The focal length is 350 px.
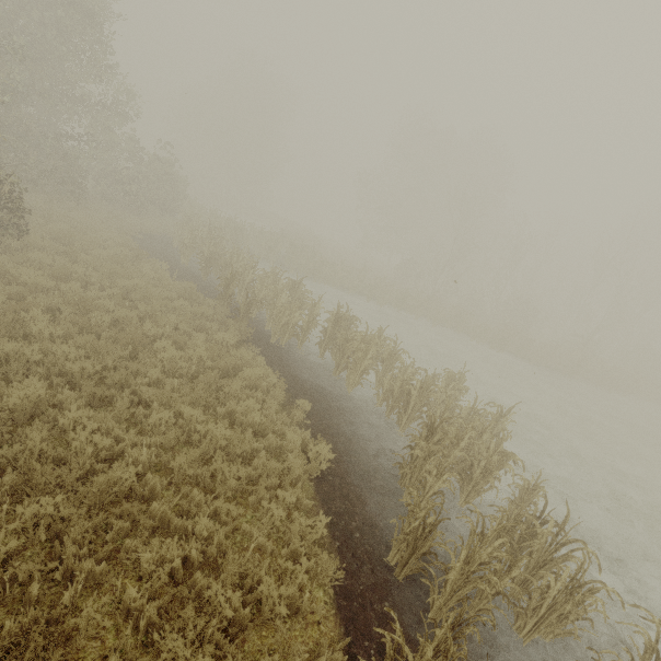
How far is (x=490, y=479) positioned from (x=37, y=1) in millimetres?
25074

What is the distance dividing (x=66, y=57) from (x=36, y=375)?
16887 millimetres

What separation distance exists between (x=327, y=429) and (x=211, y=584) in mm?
4574

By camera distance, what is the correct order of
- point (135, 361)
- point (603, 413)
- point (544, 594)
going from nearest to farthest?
1. point (544, 594)
2. point (135, 361)
3. point (603, 413)

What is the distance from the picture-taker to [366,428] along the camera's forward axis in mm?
9206

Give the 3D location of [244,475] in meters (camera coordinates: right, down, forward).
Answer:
(-1.45, 2.45, 5.83)

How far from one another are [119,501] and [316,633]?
10.5ft

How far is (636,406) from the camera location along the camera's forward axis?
81.0 ft

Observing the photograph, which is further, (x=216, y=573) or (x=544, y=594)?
(x=544, y=594)

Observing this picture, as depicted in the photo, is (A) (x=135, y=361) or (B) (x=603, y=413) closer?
(A) (x=135, y=361)

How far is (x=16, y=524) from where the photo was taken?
380 centimetres

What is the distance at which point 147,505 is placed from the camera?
504 centimetres

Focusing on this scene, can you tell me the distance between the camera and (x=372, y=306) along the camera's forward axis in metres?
23.6

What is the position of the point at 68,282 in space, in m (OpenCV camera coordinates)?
(-7.68, -1.38, 10.24)

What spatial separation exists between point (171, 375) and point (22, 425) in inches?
108

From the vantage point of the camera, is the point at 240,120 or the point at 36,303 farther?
the point at 240,120

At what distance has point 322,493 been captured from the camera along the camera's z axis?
21.3ft

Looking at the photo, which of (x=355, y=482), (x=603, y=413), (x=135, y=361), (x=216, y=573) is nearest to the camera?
(x=216, y=573)

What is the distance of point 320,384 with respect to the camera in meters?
10.5

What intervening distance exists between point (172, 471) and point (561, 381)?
25291 millimetres
